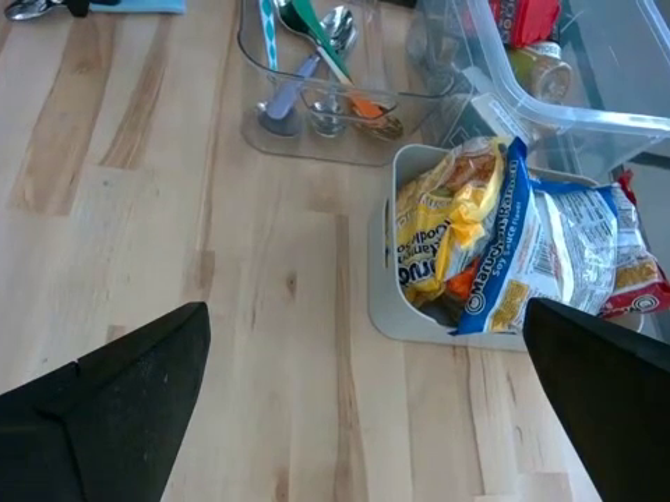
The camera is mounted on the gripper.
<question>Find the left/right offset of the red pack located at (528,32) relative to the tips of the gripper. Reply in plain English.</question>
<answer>Roughly 0.164 m right for the red pack located at (528,32).</answer>
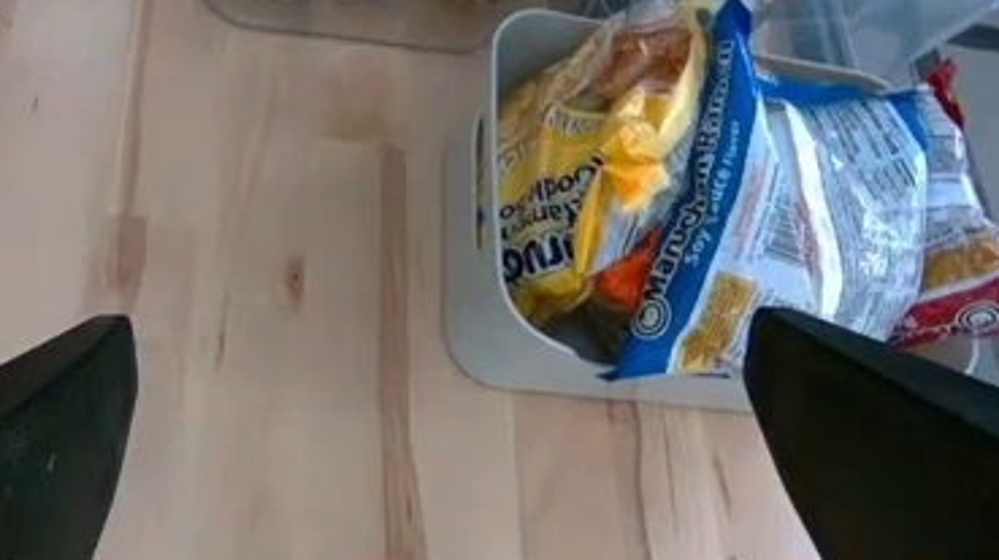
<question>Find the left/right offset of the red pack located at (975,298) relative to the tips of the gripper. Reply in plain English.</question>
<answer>Roughly 0.205 m right for the red pack located at (975,298).</answer>
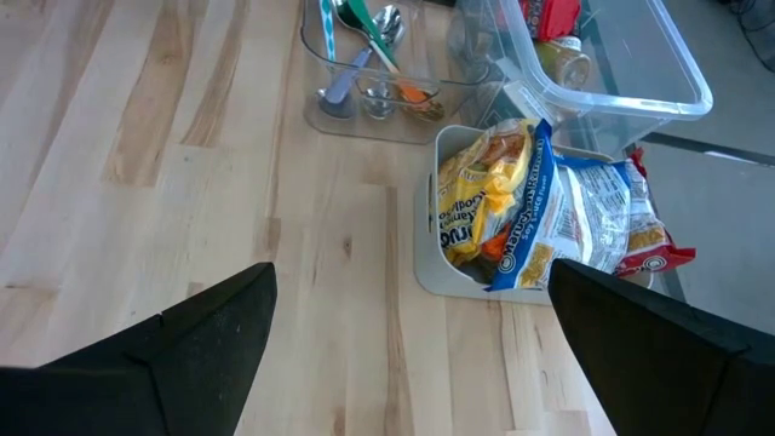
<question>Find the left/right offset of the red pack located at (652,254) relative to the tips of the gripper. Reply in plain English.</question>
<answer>Roughly 0.205 m right for the red pack located at (652,254).</answer>
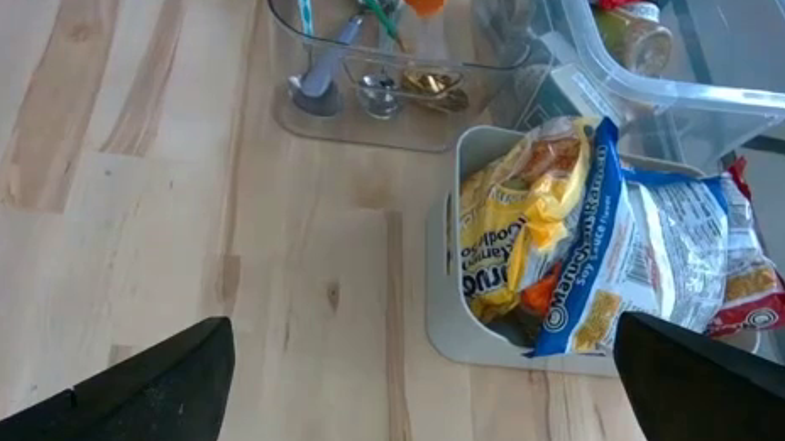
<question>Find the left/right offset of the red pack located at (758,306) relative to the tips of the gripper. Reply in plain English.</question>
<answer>Roughly 0.205 m right for the red pack located at (758,306).</answer>
